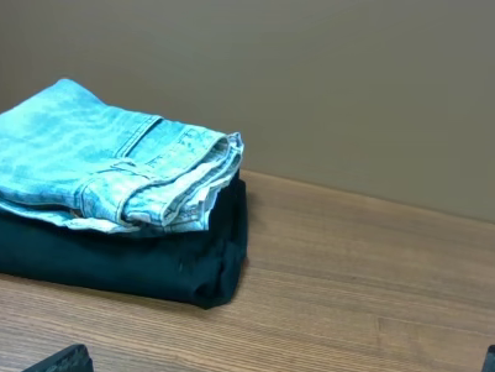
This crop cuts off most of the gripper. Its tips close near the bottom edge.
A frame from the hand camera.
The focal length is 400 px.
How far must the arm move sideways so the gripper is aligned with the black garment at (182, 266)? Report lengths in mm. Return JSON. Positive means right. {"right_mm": -92}
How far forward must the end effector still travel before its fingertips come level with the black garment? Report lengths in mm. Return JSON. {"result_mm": 219}
